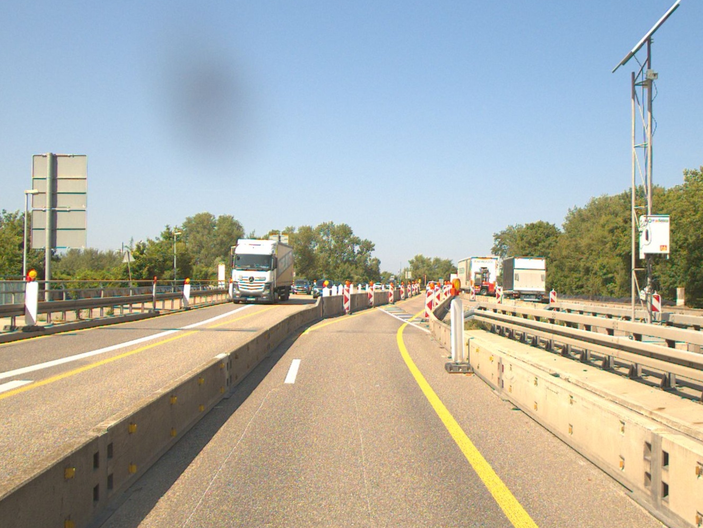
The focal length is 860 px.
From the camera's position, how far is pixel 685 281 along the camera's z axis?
6282cm

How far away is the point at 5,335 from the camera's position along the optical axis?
20.0m

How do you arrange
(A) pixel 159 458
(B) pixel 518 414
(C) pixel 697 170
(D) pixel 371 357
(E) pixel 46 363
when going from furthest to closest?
(C) pixel 697 170 > (D) pixel 371 357 > (E) pixel 46 363 > (B) pixel 518 414 > (A) pixel 159 458

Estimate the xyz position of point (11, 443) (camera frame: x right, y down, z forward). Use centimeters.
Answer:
(-312, 157, 789)

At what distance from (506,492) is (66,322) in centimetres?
2150

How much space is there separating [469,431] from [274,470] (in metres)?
2.63

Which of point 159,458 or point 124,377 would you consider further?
point 124,377

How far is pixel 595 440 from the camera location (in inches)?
291

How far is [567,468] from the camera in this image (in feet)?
23.1

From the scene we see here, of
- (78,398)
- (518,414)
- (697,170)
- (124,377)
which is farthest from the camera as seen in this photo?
(697,170)

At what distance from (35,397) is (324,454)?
509cm

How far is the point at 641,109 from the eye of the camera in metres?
17.0

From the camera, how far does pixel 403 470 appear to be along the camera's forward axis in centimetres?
695

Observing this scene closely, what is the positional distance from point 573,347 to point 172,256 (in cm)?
4599

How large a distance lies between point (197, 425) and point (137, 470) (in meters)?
2.59

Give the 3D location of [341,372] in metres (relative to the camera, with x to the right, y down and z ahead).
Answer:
(-0.16, 1.71, 14.19)

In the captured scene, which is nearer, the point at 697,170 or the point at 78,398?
the point at 78,398

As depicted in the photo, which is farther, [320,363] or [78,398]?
[320,363]

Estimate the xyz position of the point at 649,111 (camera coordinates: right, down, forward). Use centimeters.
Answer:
(582, -284, 1671)

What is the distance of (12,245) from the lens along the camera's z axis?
131 ft

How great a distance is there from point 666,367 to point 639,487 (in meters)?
5.29

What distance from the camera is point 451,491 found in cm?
624

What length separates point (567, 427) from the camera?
27.4ft
